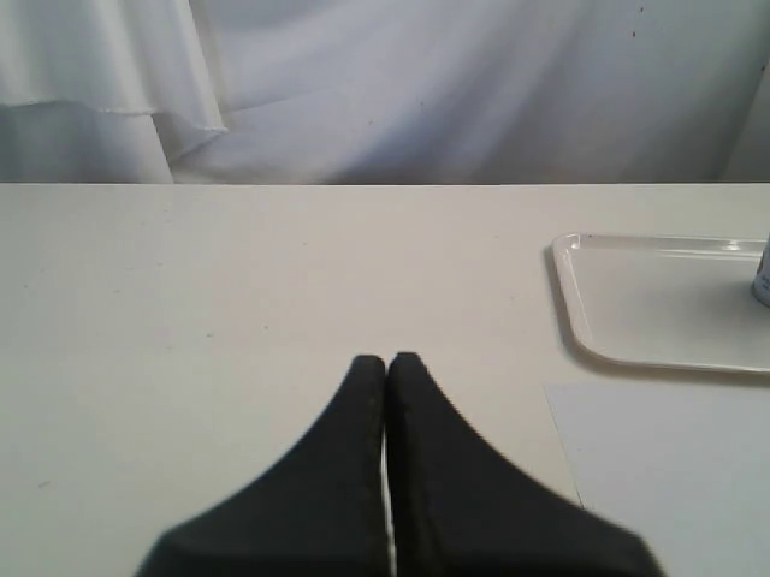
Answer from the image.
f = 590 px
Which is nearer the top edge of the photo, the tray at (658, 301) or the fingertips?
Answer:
The tray at (658, 301)
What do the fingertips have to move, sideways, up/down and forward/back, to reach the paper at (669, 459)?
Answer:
Right by 6.4 inches, then down by 6.2 inches, then forward by 7.2 inches
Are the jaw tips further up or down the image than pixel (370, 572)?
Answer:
Up
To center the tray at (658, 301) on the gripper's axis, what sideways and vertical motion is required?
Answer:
Right by 8.8 inches, then down by 5.1 inches
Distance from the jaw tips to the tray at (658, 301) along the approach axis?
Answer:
13.5 inches
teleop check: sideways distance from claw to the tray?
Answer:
Right by 8.8 inches
